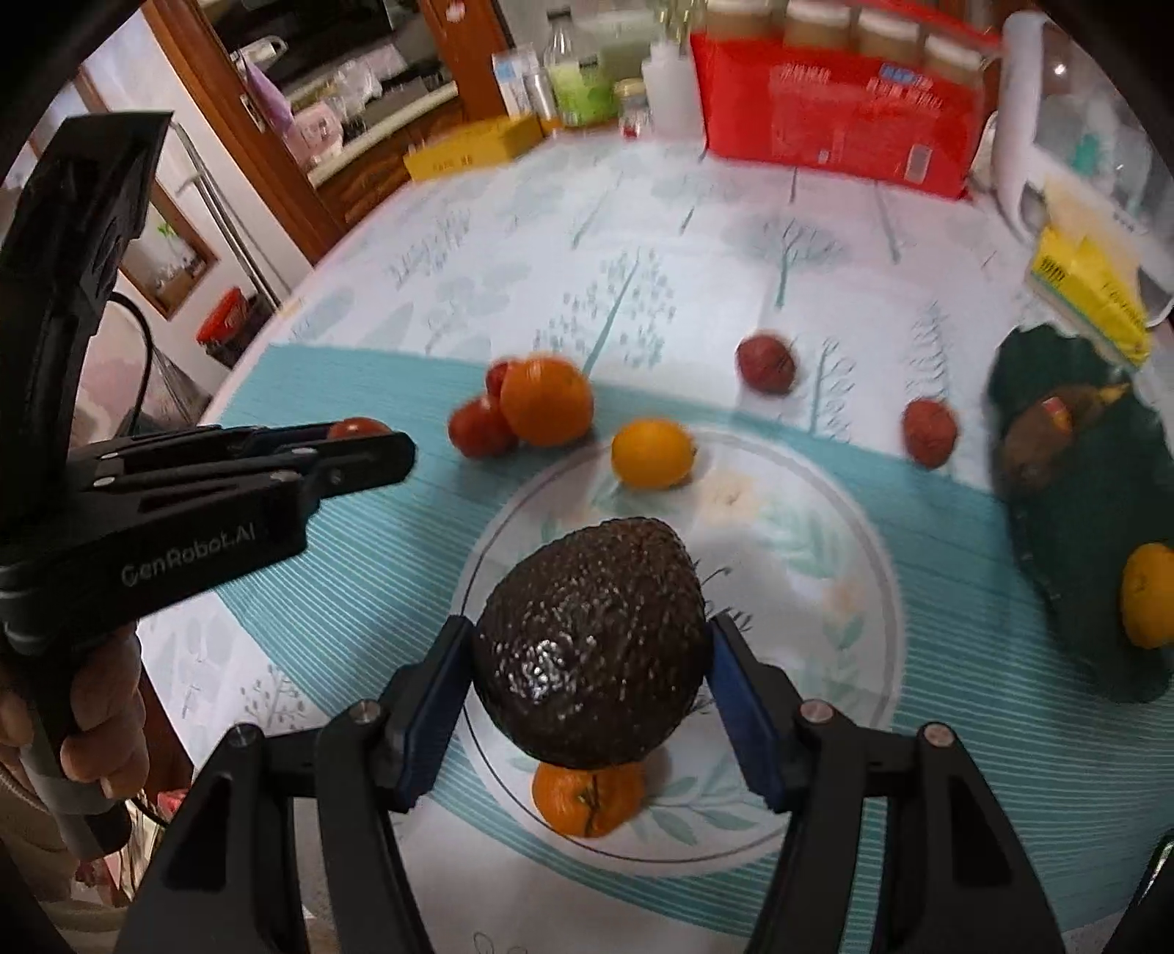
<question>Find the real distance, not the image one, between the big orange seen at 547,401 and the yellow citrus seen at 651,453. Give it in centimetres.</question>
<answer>Approximately 5.3 centimetres</answer>
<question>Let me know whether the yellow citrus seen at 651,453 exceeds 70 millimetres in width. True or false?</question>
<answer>False</answer>
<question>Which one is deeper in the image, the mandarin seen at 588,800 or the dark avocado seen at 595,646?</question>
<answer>The mandarin</answer>
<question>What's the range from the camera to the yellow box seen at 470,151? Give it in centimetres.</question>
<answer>Approximately 43.3 centimetres</answer>
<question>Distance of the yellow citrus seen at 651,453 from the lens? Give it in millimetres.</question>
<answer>Approximately 184 millimetres</answer>
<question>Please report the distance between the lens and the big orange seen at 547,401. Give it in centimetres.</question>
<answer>Approximately 19.8 centimetres</answer>
